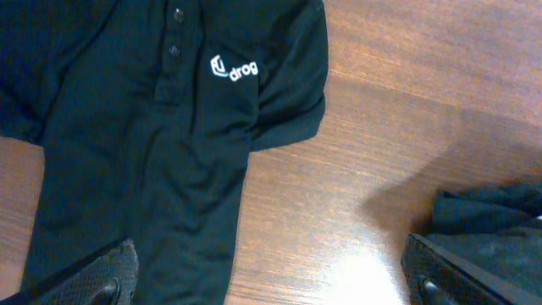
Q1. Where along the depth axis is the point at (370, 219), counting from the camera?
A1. 31.7 cm.

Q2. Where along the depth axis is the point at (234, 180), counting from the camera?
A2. 29.7 cm.

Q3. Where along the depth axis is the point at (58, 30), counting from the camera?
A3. 27.2 cm.

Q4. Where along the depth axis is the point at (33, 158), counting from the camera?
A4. 28.8 cm.

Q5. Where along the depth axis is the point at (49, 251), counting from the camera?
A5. 28.7 cm.

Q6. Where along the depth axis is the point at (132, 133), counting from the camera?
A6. 28.3 cm.

